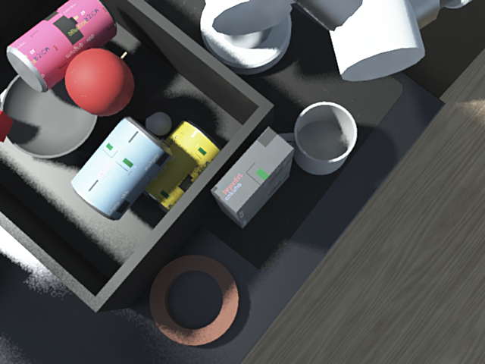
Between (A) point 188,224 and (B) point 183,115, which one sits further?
(B) point 183,115

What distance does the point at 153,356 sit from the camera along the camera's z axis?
86.7cm

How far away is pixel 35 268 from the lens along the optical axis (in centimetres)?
89.1

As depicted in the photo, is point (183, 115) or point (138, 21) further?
point (183, 115)

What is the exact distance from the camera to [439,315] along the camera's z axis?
177.4 cm

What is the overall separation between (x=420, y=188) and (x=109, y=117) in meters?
1.144

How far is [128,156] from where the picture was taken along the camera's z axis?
76.6cm

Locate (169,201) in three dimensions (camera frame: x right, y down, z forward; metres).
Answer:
(-0.092, 0.024, 0.830)

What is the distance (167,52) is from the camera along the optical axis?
0.860m

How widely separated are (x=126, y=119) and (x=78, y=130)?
8.7 centimetres

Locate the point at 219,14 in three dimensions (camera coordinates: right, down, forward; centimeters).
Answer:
(-2.6, -18.6, 72.8)

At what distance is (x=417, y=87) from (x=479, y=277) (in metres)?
1.036

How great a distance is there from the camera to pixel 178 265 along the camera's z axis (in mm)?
861

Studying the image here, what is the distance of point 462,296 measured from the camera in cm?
177.9

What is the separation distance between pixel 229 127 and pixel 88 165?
21.6 cm

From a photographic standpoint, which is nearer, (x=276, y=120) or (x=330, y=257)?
(x=276, y=120)

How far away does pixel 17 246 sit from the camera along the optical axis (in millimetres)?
897
